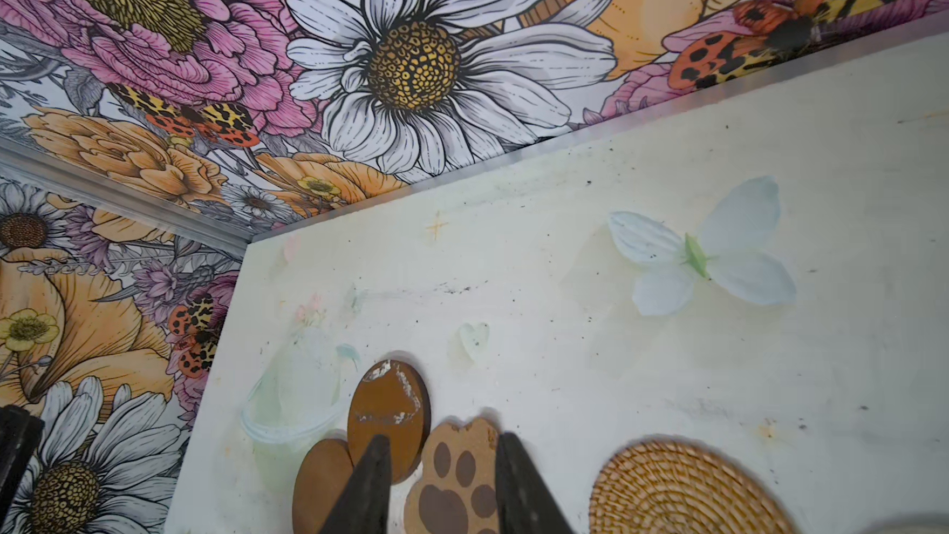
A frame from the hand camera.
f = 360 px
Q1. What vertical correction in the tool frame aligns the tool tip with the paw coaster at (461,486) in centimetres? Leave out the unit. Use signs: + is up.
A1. -21.2

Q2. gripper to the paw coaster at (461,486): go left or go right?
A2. right

